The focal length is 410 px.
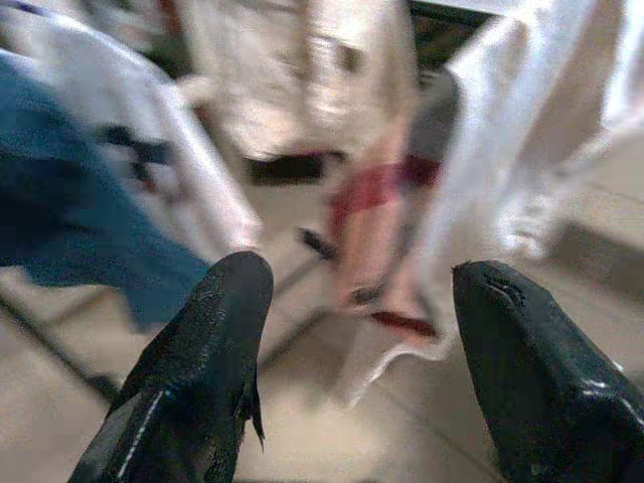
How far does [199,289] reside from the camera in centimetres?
7.7

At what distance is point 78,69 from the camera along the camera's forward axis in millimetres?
407

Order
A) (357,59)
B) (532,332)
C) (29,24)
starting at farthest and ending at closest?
1. (357,59)
2. (29,24)
3. (532,332)

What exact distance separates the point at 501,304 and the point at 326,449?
0.889 m

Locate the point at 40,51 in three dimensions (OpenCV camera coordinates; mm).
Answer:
(-282, -190, 393)

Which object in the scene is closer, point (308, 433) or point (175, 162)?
point (175, 162)

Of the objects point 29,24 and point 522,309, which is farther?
point 29,24

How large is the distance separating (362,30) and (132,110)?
39.1 centimetres

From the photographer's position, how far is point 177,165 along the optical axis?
1.587 feet

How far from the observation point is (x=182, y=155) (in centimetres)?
47.5

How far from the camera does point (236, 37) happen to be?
66.3cm

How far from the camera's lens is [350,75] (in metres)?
0.704

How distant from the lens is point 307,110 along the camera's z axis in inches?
28.17

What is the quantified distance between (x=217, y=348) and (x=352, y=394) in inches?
36.70

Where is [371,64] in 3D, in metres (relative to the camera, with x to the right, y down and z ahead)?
(0.078, -0.309, 0.695)

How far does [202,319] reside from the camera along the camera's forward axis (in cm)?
6.8

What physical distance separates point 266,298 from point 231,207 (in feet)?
1.486

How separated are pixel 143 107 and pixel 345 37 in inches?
13.86

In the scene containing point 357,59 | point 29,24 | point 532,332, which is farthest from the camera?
point 357,59

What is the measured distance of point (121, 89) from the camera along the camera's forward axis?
1.395ft

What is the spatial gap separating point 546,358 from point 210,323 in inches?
2.12

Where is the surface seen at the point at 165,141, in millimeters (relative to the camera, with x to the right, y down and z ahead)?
(-186, -118, 465)

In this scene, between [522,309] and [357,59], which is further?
[357,59]
